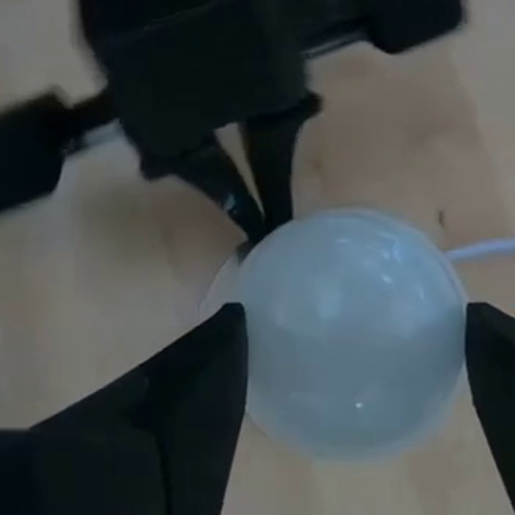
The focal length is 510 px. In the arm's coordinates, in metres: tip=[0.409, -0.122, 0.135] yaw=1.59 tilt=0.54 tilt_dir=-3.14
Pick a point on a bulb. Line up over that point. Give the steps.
Bulb: at (348, 344)
Going straight down, the gripper lands at: (354, 321)
Offset right in the picture ≈ -0.001 m
Offset up in the picture ≈ -0.005 m
Picture right, in the arm's axes = (cos(yaw), sin(yaw)) = (cos(1.59), sin(1.59)) = (-0.019, 1.000)
Picture up, in the arm's axes = (-sin(yaw), cos(yaw)) = (-1.000, -0.019)
Move = offset right * picture right + offset up * picture up = -0.001 * (-0.019, 1.000) + (-0.005) * (-1.000, -0.019) = (0.005, -0.001) m
Goal = tip + move = (0.409, -0.122) + (0.005, -0.001) = (0.414, -0.123) m
Distance to move = sqrt(0.005^2 + (-0.001)^2) = 0.005 m
Lined up already (within 0.02 m)? 0.005 < 0.02, so yes
